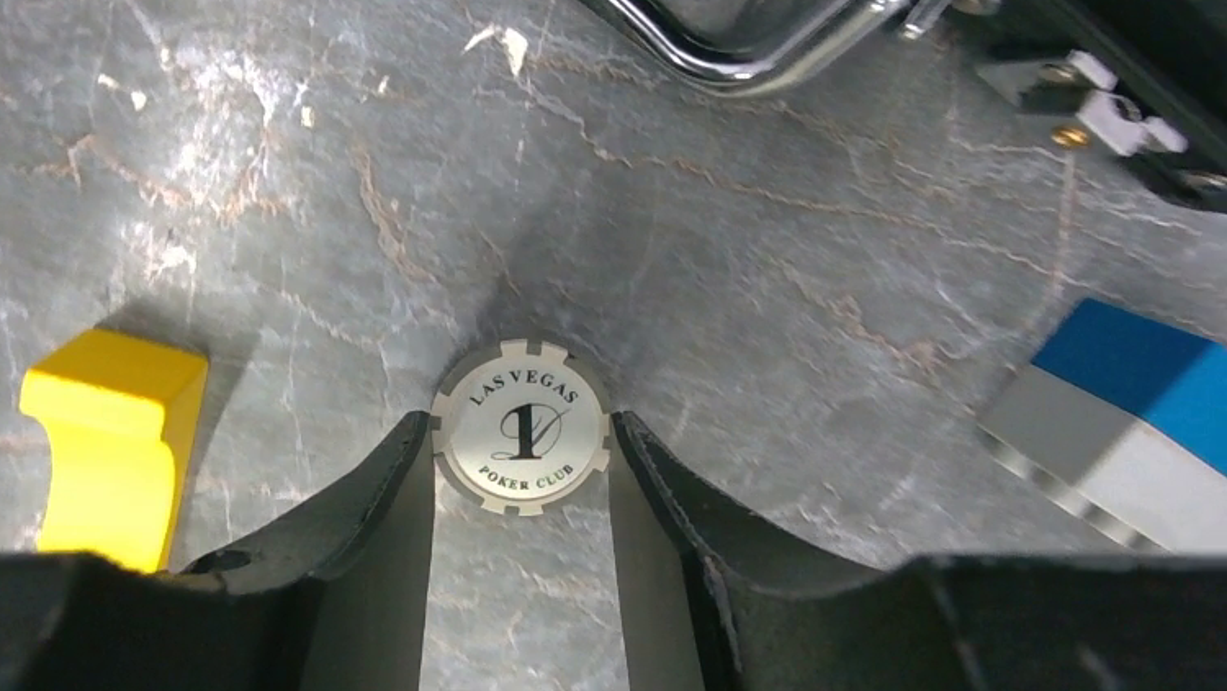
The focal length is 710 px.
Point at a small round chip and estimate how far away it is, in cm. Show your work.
Position in the image: (522, 423)
Endpoints: (445, 477), (591, 373)
Apparent size = √((591 − 445)² + (477 − 373)²) = 179 px
Real size ≈ 4.0 cm
Distance = focal length × real size / apparent size = 710 × 4.0 / 179 = 15.9 cm
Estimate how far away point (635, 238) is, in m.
0.151
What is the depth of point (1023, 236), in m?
0.159
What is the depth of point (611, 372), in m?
0.162
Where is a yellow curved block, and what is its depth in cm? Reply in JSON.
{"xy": [113, 392], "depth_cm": 12.8}
